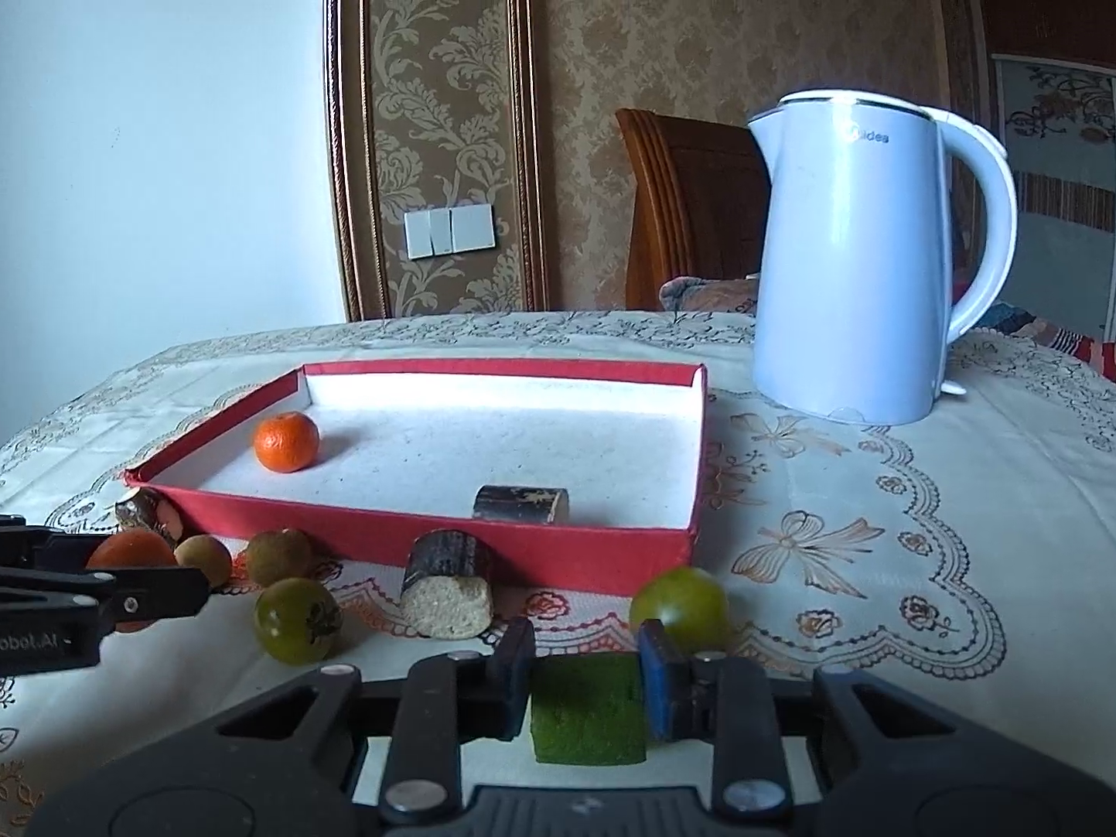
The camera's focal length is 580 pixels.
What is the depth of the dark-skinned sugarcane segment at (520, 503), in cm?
23.2
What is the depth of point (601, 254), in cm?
124.3
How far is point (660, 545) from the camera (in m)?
0.206
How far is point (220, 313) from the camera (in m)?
0.884
